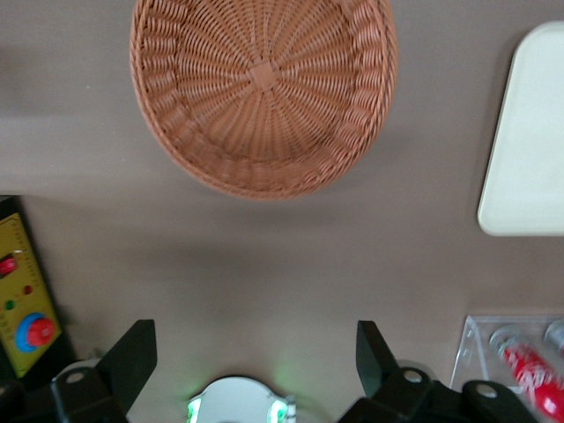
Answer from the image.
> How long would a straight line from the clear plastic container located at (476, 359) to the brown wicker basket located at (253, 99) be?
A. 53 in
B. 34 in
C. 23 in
C. 23 in
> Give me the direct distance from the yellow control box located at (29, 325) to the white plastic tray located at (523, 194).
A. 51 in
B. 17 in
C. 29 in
C. 29 in
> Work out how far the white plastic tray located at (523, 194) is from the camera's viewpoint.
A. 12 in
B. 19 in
B. 19 in
